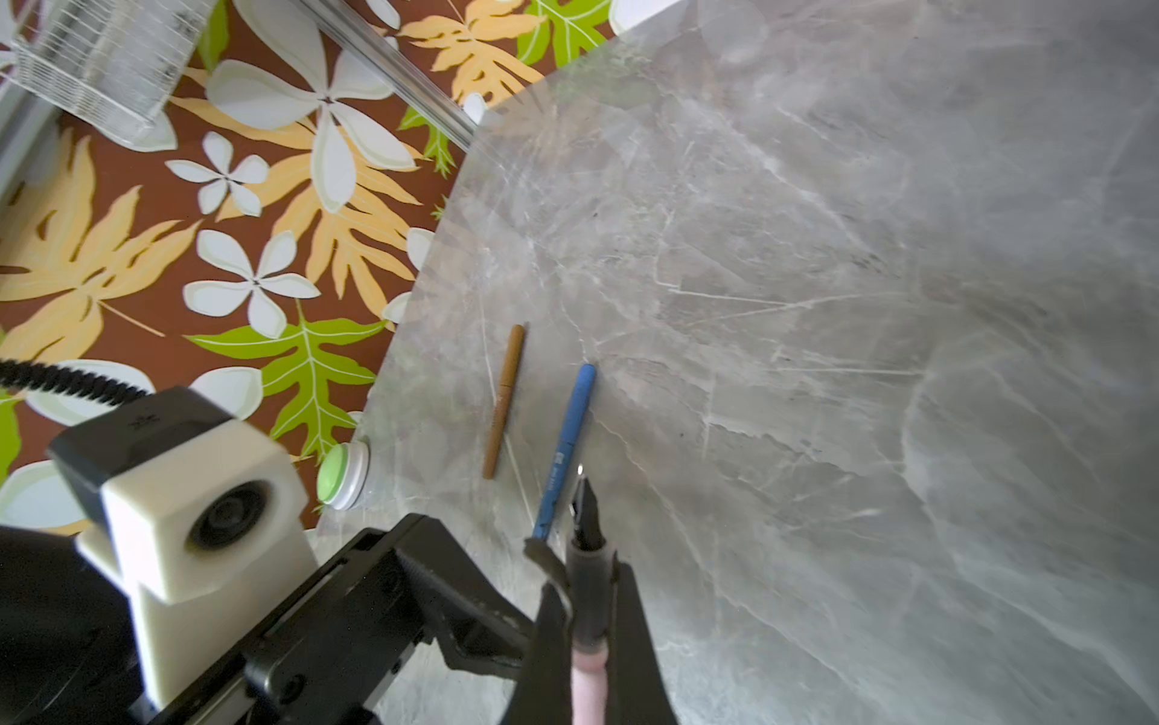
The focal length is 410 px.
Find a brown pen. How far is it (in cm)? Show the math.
Pixel: (503, 402)
Endpoints: (486, 478), (520, 325)
Apparent size = √((520 − 486)² + (478 − 325)²) = 157 px
Real size ≈ 13.8 cm
Depth = focal length × real size ÷ apparent size = 410 × 13.8 ÷ 157 = 36.0 cm
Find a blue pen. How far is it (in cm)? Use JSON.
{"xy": [565, 452], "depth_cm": 30.6}
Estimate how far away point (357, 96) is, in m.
0.631
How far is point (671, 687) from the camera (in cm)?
21.4
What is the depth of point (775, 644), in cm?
19.0
